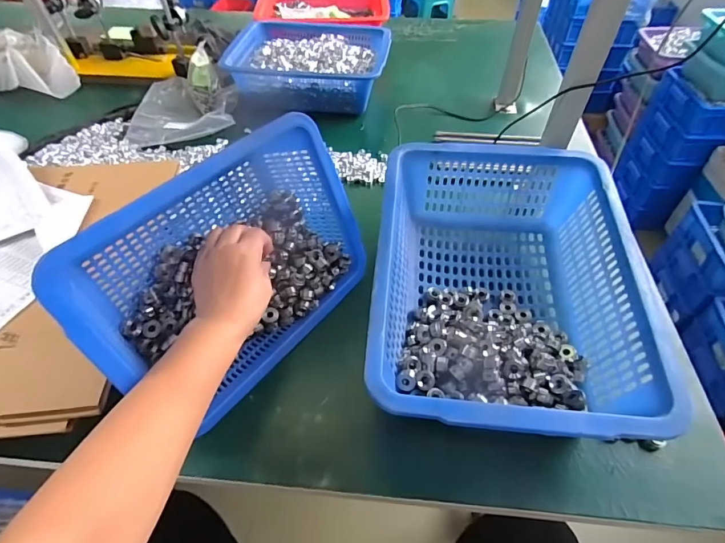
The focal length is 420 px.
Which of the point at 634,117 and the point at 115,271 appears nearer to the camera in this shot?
the point at 115,271

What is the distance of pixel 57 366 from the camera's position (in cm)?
43.9

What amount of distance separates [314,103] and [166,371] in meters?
0.64

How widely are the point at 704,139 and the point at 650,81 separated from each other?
40.1 centimetres

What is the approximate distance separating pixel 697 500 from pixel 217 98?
0.95m

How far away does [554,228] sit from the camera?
0.59m

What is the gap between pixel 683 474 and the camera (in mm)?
405

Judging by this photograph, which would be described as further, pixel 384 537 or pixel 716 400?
pixel 716 400

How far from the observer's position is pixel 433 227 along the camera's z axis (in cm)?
59.9

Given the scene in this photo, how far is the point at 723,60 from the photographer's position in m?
1.33

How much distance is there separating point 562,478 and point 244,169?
48.3 centimetres

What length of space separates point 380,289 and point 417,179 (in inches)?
8.52

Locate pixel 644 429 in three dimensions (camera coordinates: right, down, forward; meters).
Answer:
(0.218, 0.122, 0.324)

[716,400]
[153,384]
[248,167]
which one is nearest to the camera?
[153,384]

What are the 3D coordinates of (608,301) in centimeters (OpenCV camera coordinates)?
(26.1, 3.1, 44.3)

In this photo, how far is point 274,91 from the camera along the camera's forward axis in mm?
812

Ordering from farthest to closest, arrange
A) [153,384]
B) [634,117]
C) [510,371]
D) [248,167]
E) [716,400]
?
[634,117] > [716,400] > [248,167] > [510,371] > [153,384]

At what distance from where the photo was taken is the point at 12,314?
17.95 inches

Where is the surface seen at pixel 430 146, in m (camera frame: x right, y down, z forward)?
(0.087, -0.161, 0.540)

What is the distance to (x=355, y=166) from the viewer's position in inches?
28.29

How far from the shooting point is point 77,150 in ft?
2.42

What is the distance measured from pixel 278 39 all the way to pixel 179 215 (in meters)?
0.61
